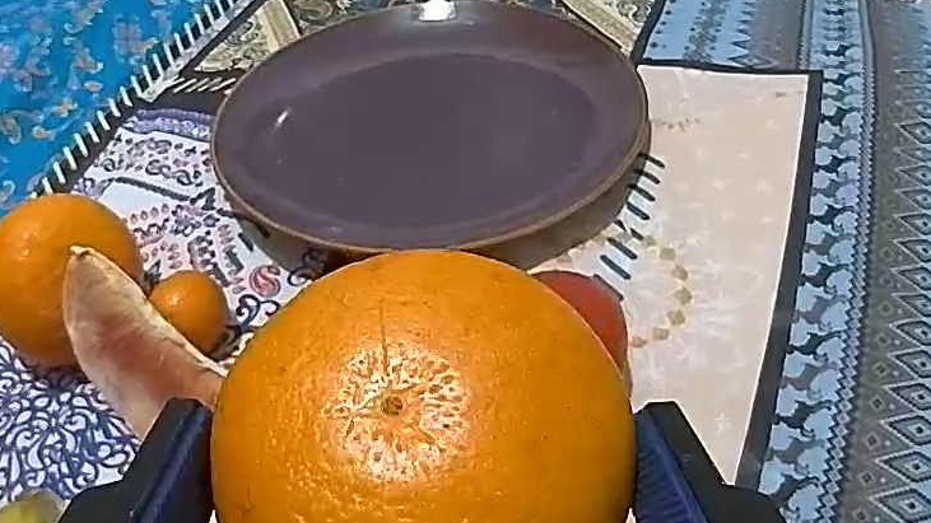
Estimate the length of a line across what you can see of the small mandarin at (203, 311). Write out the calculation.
Physical size ≈ 3.0 cm
Endpoints: (167, 277), (227, 334)
Size in the image = √((227 − 167)² + (334 − 277)²) = 83 px
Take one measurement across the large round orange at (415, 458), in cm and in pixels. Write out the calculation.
Physical size ≈ 5.8 cm
Endpoints: (210, 458), (633, 458)
Size in the image = 633 − 210 = 423 px
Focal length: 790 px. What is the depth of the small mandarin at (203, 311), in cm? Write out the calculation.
Distance from the camera = focal length × physical size ÷ size in the image = 790 × 3.0 ÷ 83 = 28.6 cm
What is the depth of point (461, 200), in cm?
31.8
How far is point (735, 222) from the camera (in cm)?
29.5
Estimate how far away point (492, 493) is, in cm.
9.3
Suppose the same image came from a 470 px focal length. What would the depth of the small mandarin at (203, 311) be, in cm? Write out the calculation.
Distance from the camera = focal length × physical size ÷ size in the image = 470 × 3.0 ÷ 83 = 17.0 cm
